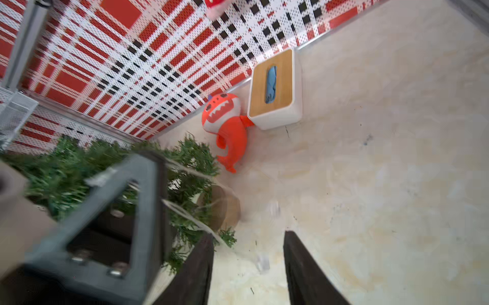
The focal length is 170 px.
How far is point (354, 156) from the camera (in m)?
0.320
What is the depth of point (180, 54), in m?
0.557
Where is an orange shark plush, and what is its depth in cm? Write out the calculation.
Position in the image: (223, 122)
Endpoints: (215, 96), (242, 157)
Size in pixels = sqrt((242 - 215)^2 + (157 - 96)^2) = 67 px
Real size: about 18.0 cm
Depth = focal length * real size / size in pixels = 170 * 18.0 / 67 = 45.7 cm
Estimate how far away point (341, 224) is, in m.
0.293
